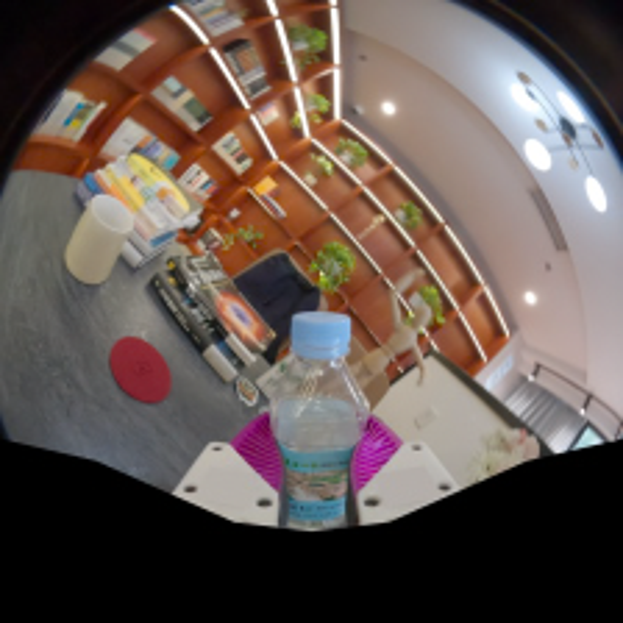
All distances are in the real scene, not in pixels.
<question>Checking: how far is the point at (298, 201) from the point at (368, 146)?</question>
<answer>0.99 meters</answer>
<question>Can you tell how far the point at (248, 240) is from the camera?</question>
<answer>2.38 meters</answer>
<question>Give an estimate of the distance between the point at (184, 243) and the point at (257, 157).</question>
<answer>1.24 meters</answer>
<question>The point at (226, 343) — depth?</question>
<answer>0.37 meters</answer>
